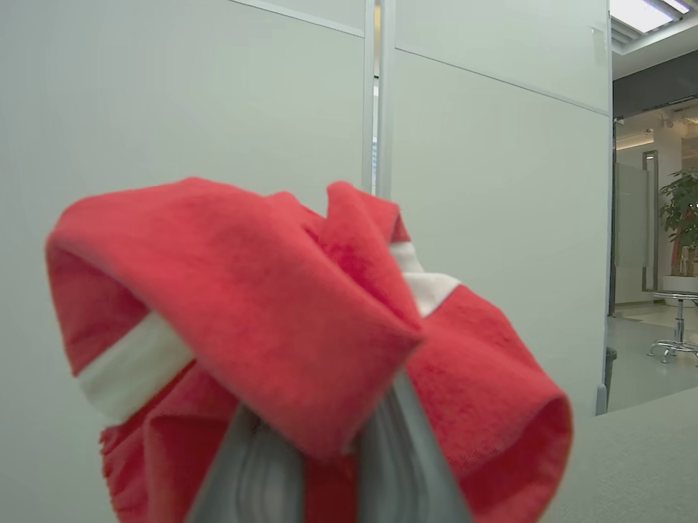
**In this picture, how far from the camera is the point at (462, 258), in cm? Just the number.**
101.6

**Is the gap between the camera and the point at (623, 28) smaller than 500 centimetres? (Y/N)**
Y

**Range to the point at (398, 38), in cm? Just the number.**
88.0

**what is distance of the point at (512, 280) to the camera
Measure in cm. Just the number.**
111.3

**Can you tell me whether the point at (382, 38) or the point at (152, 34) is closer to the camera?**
point at (152, 34)

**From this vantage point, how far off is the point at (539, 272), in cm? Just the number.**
116.7

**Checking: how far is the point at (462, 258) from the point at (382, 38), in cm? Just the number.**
60.4

